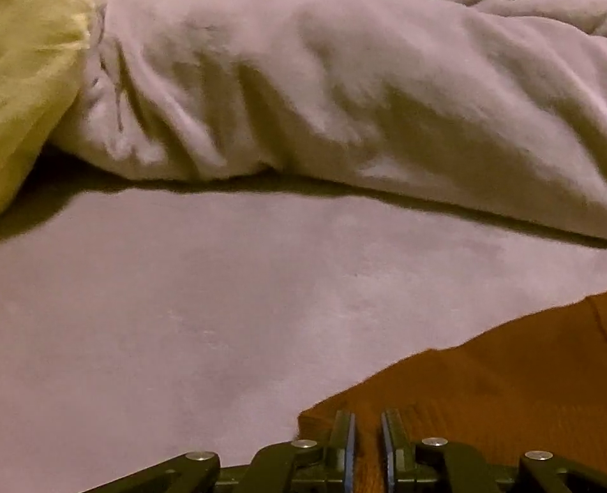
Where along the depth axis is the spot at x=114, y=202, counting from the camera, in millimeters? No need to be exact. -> 328 millimeters
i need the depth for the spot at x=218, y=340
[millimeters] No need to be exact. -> 232 millimeters
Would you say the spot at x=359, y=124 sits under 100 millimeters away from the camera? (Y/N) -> N
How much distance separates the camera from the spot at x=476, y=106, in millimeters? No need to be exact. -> 275 millimeters
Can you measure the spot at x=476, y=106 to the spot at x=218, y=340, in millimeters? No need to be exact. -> 205 millimeters
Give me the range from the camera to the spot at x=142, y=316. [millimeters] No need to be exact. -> 246 millimeters
